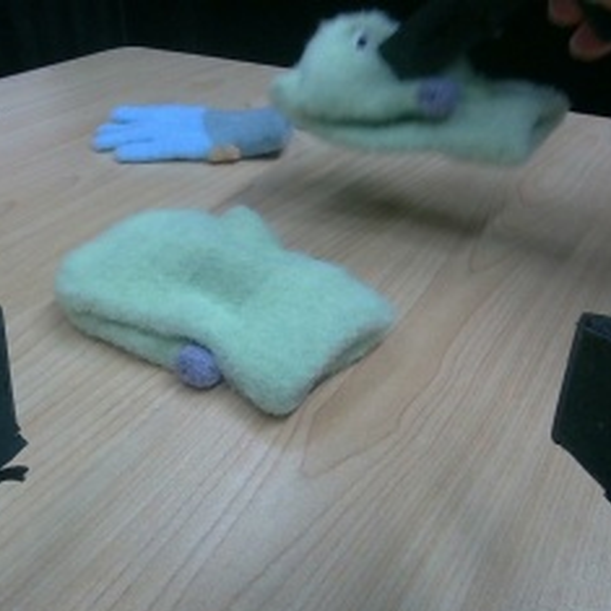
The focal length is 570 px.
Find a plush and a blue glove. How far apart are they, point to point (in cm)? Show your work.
Plush: pixel (464, 115), depth ≈ 22.9 cm
Blue glove: pixel (152, 133), depth ≈ 36.2 cm
Difference across the image ≈ 15.0 cm
Depth difference = 36.2 - 22.9 = 13.3 cm
Total distance = √(difference across the image² + depth difference²) = √(15.0² + 13.3²) = 20.0 cm
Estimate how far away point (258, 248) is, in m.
0.215
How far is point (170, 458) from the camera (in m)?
0.163
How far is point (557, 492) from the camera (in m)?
0.150
